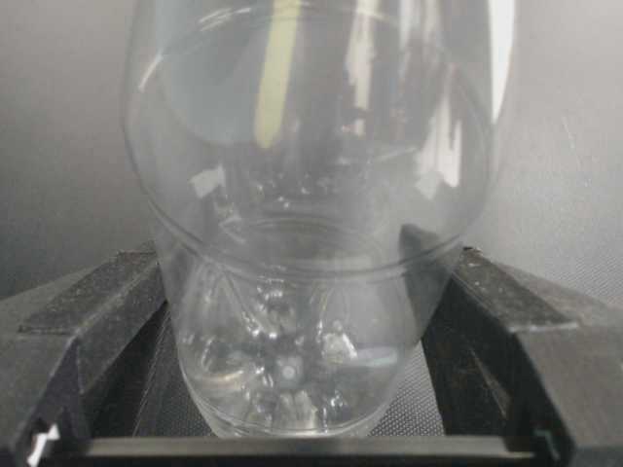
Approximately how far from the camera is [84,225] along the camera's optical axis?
0.166m

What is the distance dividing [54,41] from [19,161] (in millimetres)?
49

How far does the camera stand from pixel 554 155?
18.4cm

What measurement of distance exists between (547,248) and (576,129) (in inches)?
1.80

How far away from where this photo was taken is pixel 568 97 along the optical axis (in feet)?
0.644

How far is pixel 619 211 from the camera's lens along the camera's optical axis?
0.575ft

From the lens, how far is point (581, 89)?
0.651 feet

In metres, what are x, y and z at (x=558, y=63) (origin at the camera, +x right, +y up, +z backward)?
(0.085, 0.055, -0.204)

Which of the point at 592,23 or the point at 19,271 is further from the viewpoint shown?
the point at 592,23

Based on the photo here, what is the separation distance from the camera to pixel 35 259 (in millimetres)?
159

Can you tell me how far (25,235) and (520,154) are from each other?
141 millimetres

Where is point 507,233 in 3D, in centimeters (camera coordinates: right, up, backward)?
(5.7, -0.1, -16.9)

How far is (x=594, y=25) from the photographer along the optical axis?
21.5cm

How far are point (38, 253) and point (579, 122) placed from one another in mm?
162

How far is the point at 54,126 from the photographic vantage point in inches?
7.14
